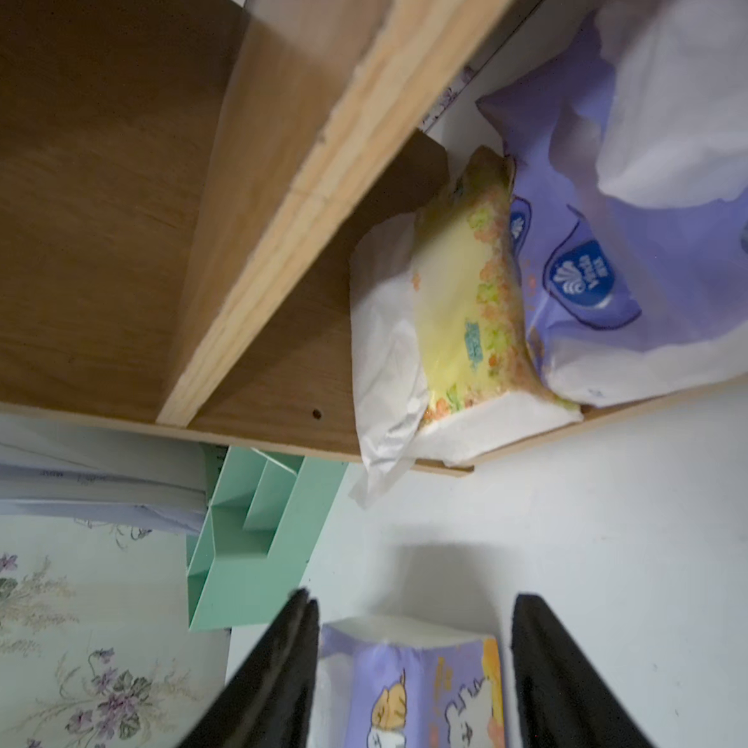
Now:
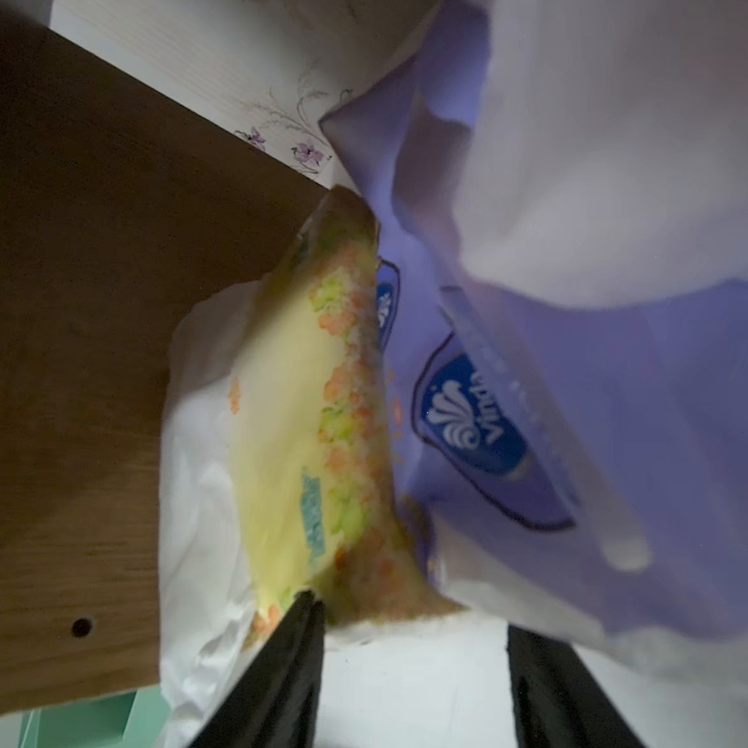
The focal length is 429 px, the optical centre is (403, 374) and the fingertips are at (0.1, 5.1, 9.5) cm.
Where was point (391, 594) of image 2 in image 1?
[522, 378]
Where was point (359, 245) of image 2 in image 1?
[498, 188]
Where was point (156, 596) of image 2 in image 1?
[352, 407]
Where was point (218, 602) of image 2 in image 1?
[399, 404]
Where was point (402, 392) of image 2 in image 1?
[536, 269]
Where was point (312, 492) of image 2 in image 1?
[473, 330]
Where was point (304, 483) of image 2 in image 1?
[467, 326]
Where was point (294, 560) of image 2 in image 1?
[459, 368]
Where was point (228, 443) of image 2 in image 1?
[412, 308]
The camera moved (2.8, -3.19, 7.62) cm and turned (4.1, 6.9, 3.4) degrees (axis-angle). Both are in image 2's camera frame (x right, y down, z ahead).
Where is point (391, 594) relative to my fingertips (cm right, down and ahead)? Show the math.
In image 1: (522, 378)
Lens distortion: small
With the camera's turn undone = (522, 378) rotated by (-4.1, -6.9, -3.4) degrees = (469, 403)
Parallax in y = 403 - 594 = -191 px
Pixels from centre = 403 - 374 = 29 px
Depth = (focal length · move down - pixels from centre · move ahead) / parallax = (429 · (-3.19) - 29 · 7.62) / (-191) = (-1368.51 - 220.98) / (-191) = -1589.49 / (-191) = 8.3 cm
Right of the camera ≈ -0.2 cm
Down from the camera ≈ 4.0 cm
Offset = (right, down, depth) - fingertips = (-0.2, 4.0, 8.3) - (0.1, 5.1, 9.5) = (-0.3, -1.1, -1.2) cm
If I closed now, would that point be between the fingertips? maybe
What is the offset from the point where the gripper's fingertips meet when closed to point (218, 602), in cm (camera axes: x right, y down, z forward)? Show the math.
In image 1: (399, 404)
Lens distortion: small
With the camera's turn undone = (399, 404) rotated by (-4.1, -6.9, -3.4) degrees = (350, 437)
Parallax in y = 437 - 602 = -165 px
Pixels from centre = 437 - 374 = 63 px
Depth = (focal length · move down - pixels from centre · move ahead) / parallax = (429 · (-3.19) - 63 · 7.62) / (-165) = (-1368.51 - 480.06) / (-165) = -1848.57 / (-165) = 11.2 cm
Right of the camera ≈ -4.9 cm
Down from the camera ≈ 5.6 cm
Offset = (right, down, depth) - fingertips = (-4.9, 5.6, 11.2) - (0.1, 5.1, 9.5) = (-5.0, 0.5, 1.7) cm
If I closed now, would that point be between the fingertips? maybe
